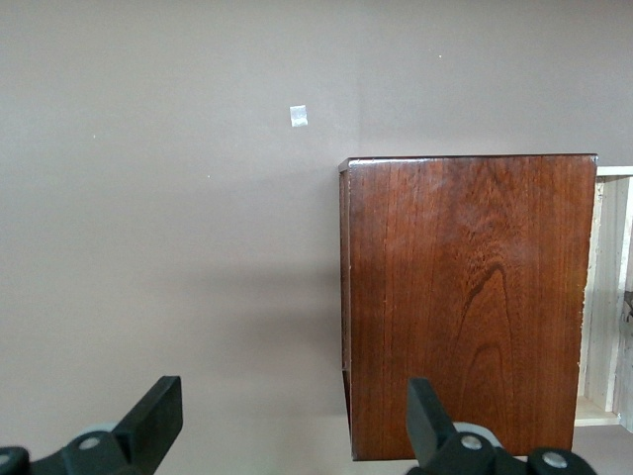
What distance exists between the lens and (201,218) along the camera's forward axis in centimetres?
60.3

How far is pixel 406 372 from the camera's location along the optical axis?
1.384 ft

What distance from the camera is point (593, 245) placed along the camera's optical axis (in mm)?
495

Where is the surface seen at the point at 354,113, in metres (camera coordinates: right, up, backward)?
(0.053, 0.195, -0.580)

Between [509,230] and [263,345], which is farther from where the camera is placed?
[263,345]

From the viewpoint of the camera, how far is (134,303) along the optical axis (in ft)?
2.046

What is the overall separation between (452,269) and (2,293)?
0.694 m

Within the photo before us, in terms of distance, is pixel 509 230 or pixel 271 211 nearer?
pixel 509 230

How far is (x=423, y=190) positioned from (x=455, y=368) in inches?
7.87

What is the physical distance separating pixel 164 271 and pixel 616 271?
2.070 feet

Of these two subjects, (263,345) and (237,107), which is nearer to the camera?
(237,107)

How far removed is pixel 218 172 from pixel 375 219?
303 mm

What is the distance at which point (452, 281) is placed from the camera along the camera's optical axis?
40.6cm

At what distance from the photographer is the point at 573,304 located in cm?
41.2

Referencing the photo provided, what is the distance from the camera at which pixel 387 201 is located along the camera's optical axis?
39.2cm

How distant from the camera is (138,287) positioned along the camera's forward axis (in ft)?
2.032

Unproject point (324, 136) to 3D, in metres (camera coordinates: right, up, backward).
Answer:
(0.008, 0.161, -0.585)
